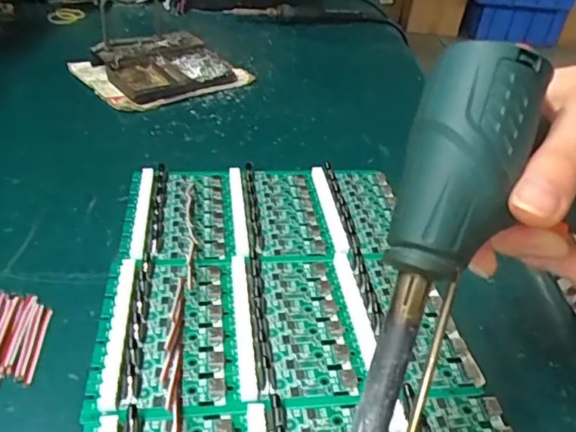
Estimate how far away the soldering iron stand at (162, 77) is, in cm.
53.6
